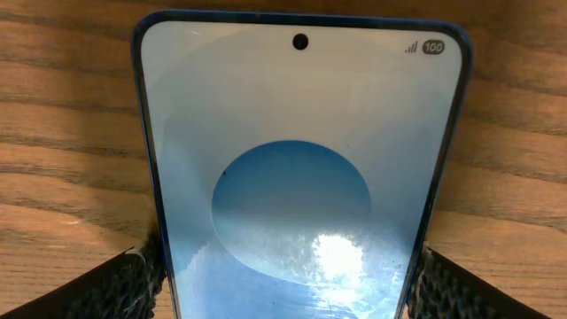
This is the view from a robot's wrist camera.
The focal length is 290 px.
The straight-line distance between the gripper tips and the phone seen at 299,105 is 2.1 in.
